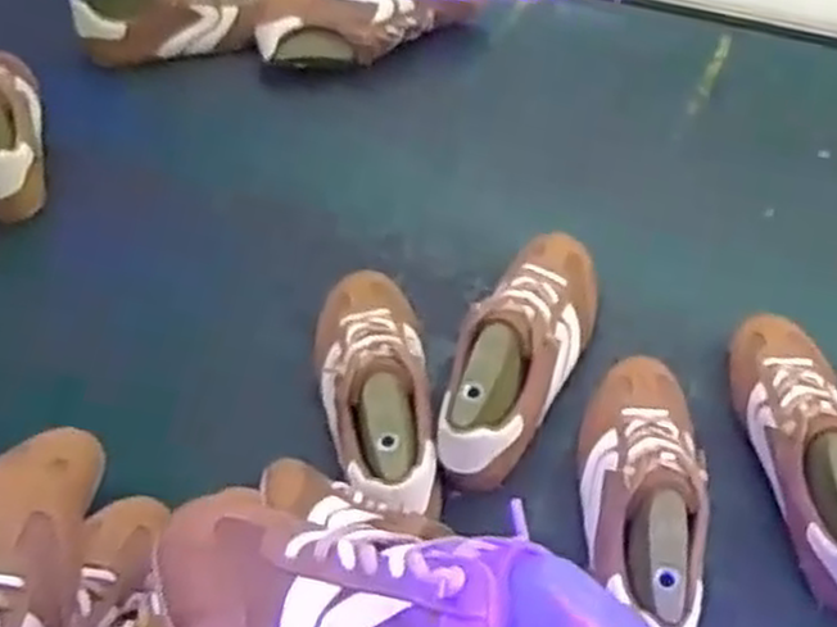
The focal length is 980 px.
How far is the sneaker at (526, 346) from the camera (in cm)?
81.9
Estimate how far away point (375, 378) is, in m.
0.751
